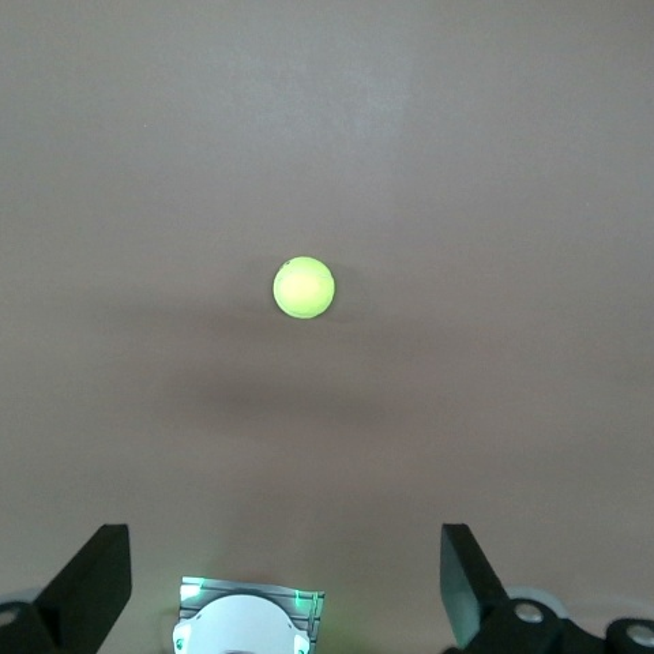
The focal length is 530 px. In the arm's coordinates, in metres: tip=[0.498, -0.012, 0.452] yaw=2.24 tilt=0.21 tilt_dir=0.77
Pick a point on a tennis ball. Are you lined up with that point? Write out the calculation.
Tennis ball: pixel (303, 282)
Spot straight below the gripper: (300, 277)
Offset right in the image: about 0.002 m
Offset up in the image: about -0.005 m
Image right, in the arm's axes = (cos(yaw), sin(yaw)) = (cos(2.24), sin(2.24)) = (-0.620, 0.784)
Image up, in the arm's axes = (-sin(yaw), cos(yaw)) = (-0.784, -0.620)
Move = offset right * image right + offset up * image up = 0.002 * (-0.620, 0.784) + (-0.005) * (-0.784, -0.620) = (0.003, 0.005) m
New position = tip + move = (0.498, -0.012) + (0.003, 0.005) = (0.501, -0.007) m
Length of the move = sqrt(0.003^2 + 0.005^2) = 0.006 m
Lined up (within 0.02 m)? 0.006 < 0.02, so yes
